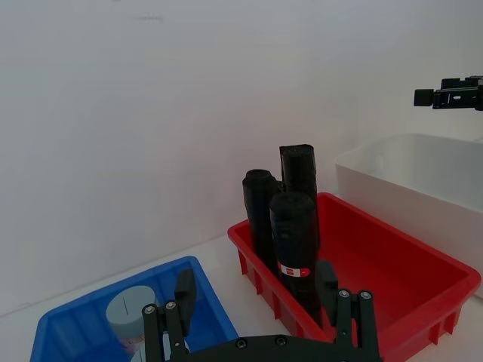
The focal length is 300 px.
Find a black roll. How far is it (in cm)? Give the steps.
Pixel: (292, 209)
Edge pixels: (277, 259), (316, 256)
Apparent size = √((316 - 277)² + (259 - 256)²) = 39 px
Real size ≈ 3.6 cm
Distance from the camera = focal length · real size / apparent size = 300 · 3.6 / 39 = 27.7 cm
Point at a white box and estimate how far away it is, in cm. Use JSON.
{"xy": [418, 182], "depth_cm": 54.7}
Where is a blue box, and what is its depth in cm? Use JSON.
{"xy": [74, 333], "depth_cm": 32.1}
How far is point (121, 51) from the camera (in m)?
0.375
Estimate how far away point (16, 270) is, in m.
0.397
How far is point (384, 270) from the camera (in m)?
0.380
